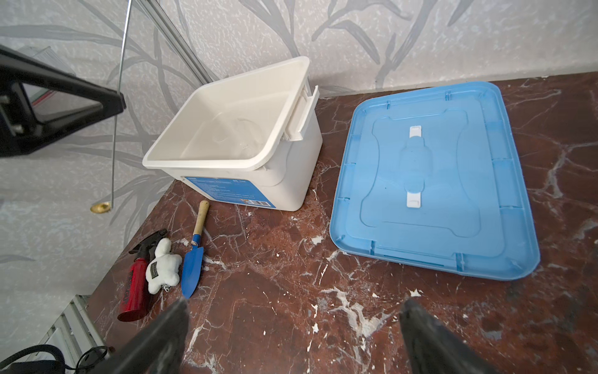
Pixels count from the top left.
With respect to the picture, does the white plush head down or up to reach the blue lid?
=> up
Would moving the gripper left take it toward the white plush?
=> Yes.
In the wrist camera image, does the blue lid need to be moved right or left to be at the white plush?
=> left
